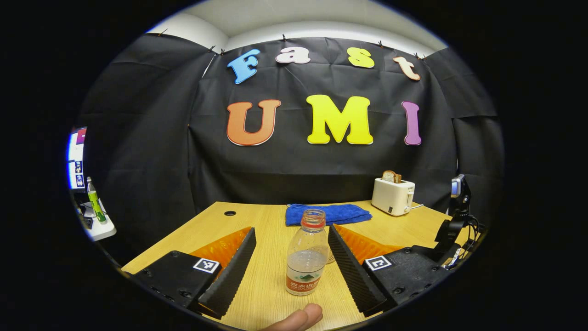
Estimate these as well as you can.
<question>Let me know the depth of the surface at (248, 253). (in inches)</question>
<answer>4.3</answer>
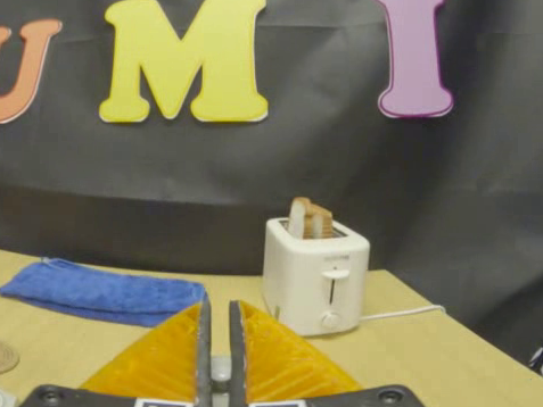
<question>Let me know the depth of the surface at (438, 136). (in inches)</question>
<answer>24.4</answer>
